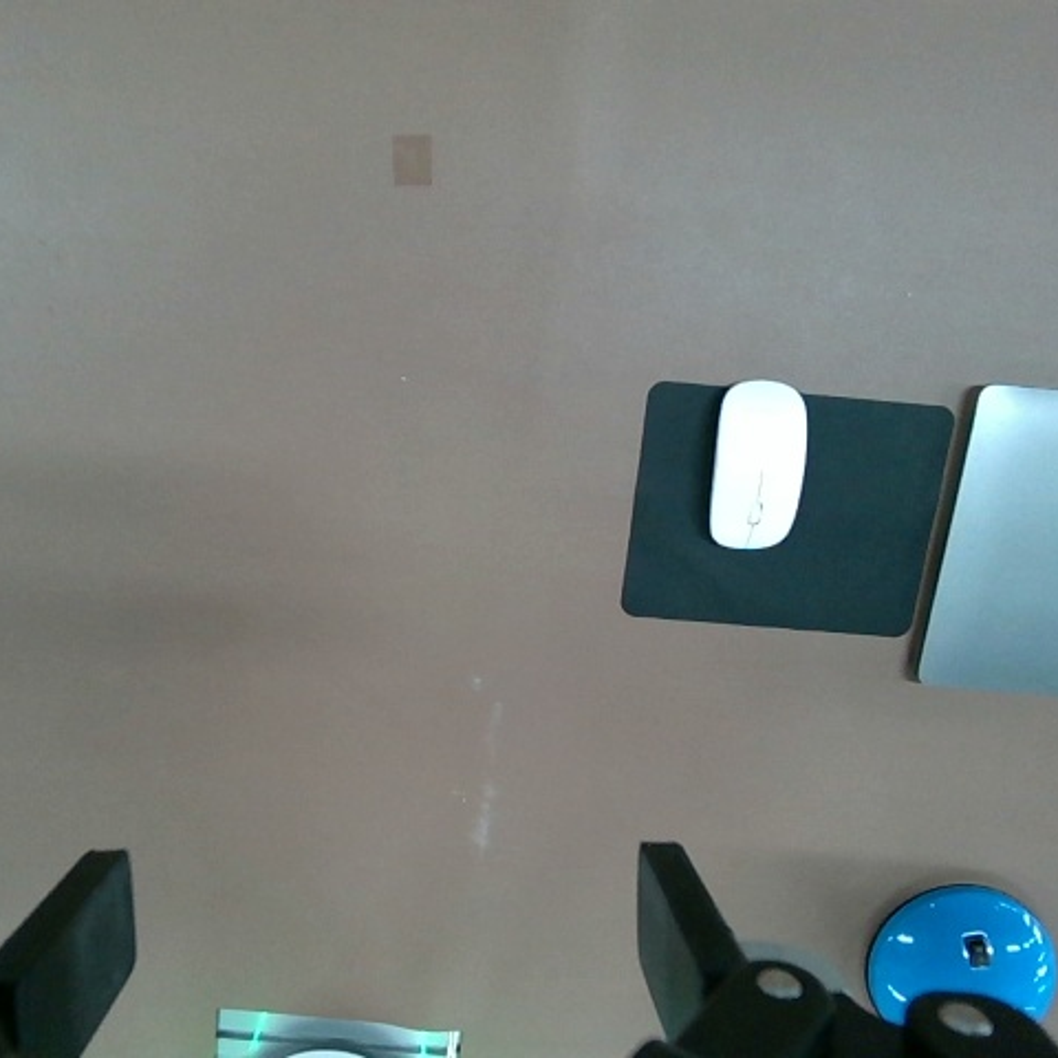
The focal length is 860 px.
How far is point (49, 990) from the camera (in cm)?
11.9
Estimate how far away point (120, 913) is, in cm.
14.6
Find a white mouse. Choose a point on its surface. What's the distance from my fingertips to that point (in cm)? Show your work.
Where the fingertips would meet: at (389, 861), depth ≈ 16.4 cm
White mouse: at (761, 439), depth ≈ 55.1 cm
Forward = object depth - fingertip depth = 55.1 - 16.4 = 38.7 cm
Right of the fingertips ≈ 21.6 cm
Down from the fingertips ≈ -12.6 cm
Distance = √(forward² + right² + down²) = √(38.7² + 21.6² + (-12.6)²) = 46.1 cm
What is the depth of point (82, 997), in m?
0.129
